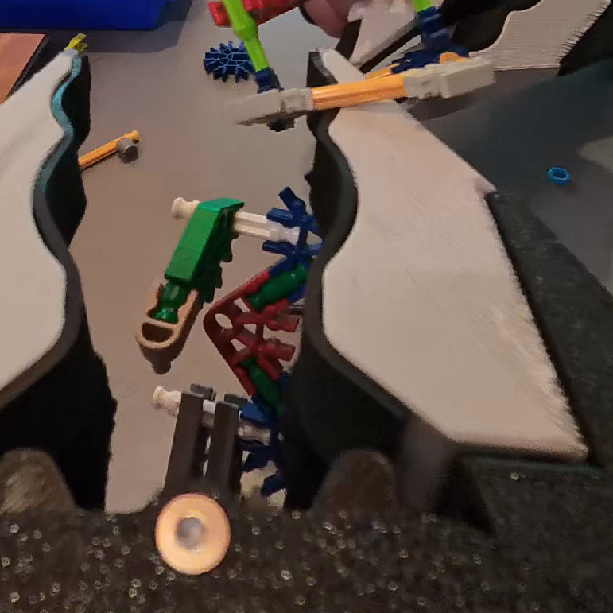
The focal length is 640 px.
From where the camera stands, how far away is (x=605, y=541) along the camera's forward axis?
0.067 m

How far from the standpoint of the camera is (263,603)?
0.056 meters

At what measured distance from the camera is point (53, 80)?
106 millimetres

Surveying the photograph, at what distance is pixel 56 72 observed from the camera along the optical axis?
0.108 m

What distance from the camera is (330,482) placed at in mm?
66

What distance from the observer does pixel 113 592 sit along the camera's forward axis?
54 mm

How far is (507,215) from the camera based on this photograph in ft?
0.308

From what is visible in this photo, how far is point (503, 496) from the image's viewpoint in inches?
2.68
